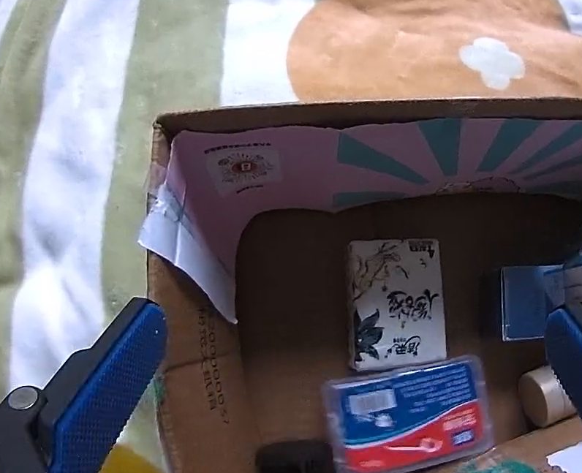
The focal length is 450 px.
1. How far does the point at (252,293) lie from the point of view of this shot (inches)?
About 9.0 in.
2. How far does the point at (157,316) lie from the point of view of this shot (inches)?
About 4.3 in.
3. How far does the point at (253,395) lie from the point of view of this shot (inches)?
About 8.5 in.
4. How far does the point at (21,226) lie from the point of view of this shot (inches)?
About 9.3 in.
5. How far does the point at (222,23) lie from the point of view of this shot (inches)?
About 10.5 in.
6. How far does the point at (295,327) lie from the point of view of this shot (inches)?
About 8.8 in.
